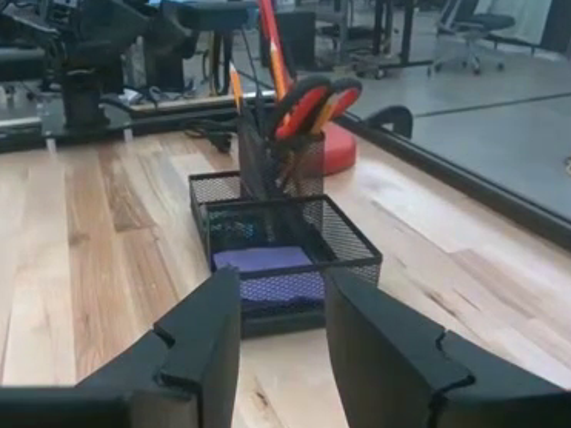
Input: I'd like the distance from the camera to pixel (190,379).
Output: Approximately 0.06 m.
Input: please estimate depth for pixel (380,90)
Output: Roughly 4.02 m from the viewpoint.
Input: Distance of pixel (480,20) from the lens?
Output: About 4.46 m.
Input: In three-dimensional space, how far apart are pixel (480,20) and pixel (380,90)?
Output: That's roughly 1.24 m.
Input: How far from the camera would you say pixel (505,143) is?
Output: 3.18 m, roughly.
Input: Please compute the straight-line distance between pixel (190,379) and pixel (505,143).
Output: That's roughly 3.43 m.
